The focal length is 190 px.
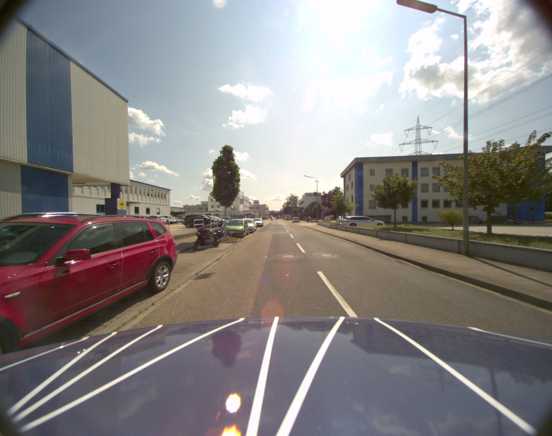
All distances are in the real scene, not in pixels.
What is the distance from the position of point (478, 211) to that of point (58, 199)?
55240mm

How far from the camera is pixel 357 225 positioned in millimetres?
16592

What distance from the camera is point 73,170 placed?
36.3 feet

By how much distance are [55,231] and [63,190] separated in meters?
12.2

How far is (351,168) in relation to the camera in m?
42.2

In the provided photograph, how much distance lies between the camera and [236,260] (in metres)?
7.81

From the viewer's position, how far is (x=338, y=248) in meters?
8.28

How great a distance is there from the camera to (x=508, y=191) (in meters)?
8.24

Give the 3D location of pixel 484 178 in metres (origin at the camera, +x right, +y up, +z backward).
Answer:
(9.18, 1.86, -8.56)

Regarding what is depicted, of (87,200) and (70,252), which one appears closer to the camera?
(70,252)

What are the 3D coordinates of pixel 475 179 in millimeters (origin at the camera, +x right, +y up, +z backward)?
(9086, 1838, -8891)

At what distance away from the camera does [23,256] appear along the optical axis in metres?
3.10

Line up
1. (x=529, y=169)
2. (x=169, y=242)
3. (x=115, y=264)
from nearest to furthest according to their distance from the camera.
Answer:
1. (x=115, y=264)
2. (x=169, y=242)
3. (x=529, y=169)

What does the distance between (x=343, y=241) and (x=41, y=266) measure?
35.0 ft

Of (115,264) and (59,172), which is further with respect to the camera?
(59,172)

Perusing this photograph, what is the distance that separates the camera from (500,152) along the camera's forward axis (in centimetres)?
882

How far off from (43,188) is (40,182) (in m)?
0.30

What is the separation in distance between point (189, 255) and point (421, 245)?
32.9 feet

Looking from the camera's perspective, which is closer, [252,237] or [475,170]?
[475,170]

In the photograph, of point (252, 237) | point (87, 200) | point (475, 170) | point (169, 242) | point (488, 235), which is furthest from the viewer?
point (87, 200)

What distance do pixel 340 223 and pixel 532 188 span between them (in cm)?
1339

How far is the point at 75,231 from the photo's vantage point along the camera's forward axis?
2.81m

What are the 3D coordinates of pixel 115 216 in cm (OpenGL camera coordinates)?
(-1188, 27, -1427)
